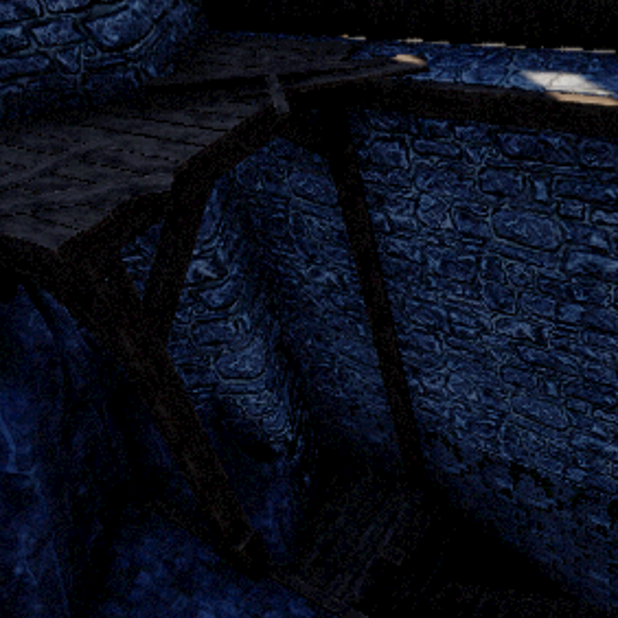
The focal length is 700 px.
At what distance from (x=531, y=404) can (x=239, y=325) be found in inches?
164

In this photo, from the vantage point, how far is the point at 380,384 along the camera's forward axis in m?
11.2

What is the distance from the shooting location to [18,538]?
787 centimetres

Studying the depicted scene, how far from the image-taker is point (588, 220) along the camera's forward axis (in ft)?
22.4

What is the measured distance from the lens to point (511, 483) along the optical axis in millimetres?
10737

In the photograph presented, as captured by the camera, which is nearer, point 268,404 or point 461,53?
point 461,53

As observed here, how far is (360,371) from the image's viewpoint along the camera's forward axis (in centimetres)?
1133

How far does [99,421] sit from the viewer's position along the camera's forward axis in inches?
357

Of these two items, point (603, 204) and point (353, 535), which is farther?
point (353, 535)

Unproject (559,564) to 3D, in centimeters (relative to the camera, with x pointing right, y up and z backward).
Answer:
(413, -409, -1138)

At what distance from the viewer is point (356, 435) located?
41.9 ft

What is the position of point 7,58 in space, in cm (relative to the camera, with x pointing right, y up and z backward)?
(-319, 275, -787)

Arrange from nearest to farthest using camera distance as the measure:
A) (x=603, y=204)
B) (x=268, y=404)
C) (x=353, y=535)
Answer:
1. (x=603, y=204)
2. (x=268, y=404)
3. (x=353, y=535)

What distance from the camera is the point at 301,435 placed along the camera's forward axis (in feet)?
40.8

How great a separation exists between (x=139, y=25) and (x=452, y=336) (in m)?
5.40

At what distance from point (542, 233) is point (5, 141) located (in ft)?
19.0

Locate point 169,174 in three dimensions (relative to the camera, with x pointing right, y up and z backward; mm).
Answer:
(-1165, 1199, -6229)

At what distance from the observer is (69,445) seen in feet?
28.1

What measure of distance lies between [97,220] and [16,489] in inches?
131

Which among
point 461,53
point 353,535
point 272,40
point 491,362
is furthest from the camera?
point 353,535

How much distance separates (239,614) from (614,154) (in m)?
6.61

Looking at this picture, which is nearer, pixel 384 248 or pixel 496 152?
pixel 496 152

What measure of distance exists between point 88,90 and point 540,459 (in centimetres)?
758
